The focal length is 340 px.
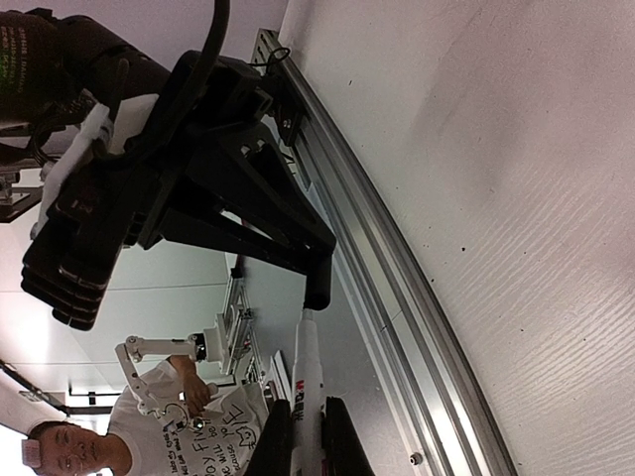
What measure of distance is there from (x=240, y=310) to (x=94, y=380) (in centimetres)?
297.1

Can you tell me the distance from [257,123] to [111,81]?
79 millimetres

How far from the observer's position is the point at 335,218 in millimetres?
375

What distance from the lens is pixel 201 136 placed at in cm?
12.8

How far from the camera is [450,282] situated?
236 millimetres

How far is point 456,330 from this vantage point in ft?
0.76

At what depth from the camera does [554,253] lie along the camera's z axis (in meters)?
0.16

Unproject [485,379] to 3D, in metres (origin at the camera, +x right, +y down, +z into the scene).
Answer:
(0.122, 0.097, 0.202)

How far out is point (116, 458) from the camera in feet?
2.36

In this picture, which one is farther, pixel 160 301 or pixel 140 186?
pixel 160 301

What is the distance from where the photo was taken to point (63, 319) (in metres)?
0.07

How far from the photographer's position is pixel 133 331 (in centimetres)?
208.6

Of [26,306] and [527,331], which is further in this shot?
[26,306]

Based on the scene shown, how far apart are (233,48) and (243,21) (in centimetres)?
6.2

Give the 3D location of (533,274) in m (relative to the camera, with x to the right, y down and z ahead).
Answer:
(0.132, 0.021, 0.171)

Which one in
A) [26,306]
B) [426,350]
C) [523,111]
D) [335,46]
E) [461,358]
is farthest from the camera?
[26,306]

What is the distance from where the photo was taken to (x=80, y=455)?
2.077ft

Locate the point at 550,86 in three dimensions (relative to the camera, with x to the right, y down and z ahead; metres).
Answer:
(0.137, -0.087, 0.149)

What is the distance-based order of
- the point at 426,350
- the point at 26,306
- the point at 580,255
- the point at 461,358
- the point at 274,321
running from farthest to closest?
the point at 26,306 → the point at 274,321 → the point at 426,350 → the point at 461,358 → the point at 580,255

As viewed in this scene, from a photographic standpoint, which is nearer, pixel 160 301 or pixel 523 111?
pixel 523 111

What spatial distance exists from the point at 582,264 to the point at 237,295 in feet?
2.63

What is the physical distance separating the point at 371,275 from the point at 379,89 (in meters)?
0.18

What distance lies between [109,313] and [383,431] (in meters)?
2.06
